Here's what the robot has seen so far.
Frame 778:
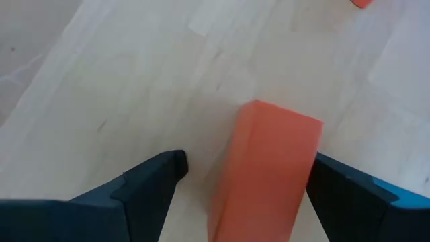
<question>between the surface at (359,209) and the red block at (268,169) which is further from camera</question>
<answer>red block at (268,169)</answer>
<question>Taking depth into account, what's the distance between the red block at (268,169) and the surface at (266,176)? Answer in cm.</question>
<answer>0.3</answer>
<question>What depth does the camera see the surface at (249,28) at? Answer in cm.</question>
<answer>10.9</answer>
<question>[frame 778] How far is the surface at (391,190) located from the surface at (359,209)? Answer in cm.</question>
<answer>1.1</answer>
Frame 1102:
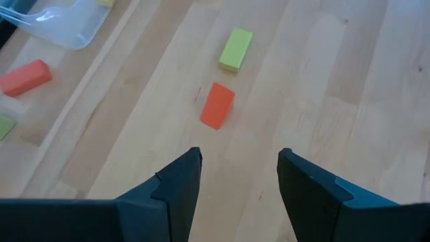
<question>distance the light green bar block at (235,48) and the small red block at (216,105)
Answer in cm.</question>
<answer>9.3</answer>
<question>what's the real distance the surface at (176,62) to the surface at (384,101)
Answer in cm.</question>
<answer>30.0</answer>
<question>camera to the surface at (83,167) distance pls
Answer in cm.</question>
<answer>28.1</answer>
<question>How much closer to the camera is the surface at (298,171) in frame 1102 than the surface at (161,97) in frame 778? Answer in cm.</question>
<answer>2.7</answer>
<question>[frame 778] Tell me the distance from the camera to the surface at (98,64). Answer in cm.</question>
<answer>10.4</answer>
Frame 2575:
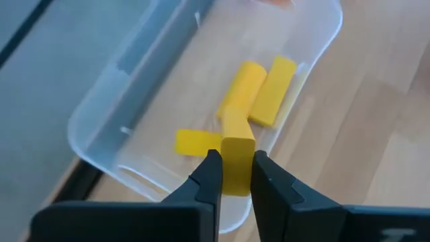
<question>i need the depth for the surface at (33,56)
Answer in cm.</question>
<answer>28.8</answer>
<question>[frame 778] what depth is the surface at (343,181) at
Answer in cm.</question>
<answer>7.3</answer>
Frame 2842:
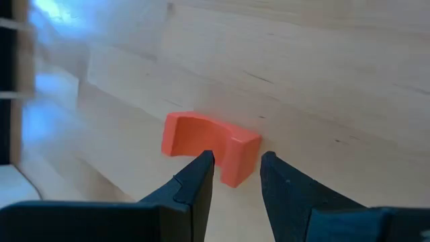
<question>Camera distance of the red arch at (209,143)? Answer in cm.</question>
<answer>15.7</answer>
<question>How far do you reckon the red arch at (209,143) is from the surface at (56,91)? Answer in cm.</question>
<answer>28.0</answer>
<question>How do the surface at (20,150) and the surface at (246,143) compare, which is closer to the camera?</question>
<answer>surface at (246,143)</answer>
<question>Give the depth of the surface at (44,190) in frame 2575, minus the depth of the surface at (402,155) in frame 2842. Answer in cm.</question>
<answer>12.6</answer>
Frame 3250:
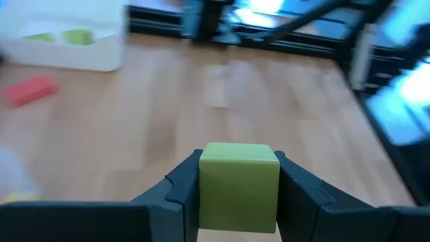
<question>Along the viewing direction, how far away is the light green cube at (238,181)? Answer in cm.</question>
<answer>9.2</answer>
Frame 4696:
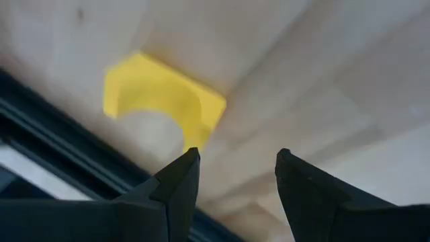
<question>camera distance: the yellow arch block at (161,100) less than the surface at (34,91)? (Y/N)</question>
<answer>Y</answer>
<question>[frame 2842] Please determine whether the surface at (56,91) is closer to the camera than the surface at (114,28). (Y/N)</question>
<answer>N</answer>
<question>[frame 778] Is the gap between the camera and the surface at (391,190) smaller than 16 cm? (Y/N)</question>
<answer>Y</answer>
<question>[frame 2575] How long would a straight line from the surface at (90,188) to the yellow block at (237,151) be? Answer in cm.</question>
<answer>20.3</answer>
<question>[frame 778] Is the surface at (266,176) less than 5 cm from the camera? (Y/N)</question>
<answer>N</answer>
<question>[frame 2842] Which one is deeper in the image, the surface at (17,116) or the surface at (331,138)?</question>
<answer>surface at (17,116)</answer>
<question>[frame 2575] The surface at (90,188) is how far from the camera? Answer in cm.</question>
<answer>22.9</answer>
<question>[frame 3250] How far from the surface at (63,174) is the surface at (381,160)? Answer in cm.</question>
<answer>56.2</answer>
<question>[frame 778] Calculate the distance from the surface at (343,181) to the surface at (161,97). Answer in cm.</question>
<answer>8.4</answer>
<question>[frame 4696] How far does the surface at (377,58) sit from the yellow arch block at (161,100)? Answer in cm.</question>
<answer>11.2</answer>
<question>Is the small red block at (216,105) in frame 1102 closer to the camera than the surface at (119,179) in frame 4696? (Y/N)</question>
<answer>N</answer>
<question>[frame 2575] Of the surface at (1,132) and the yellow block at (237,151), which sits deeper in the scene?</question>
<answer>surface at (1,132)</answer>
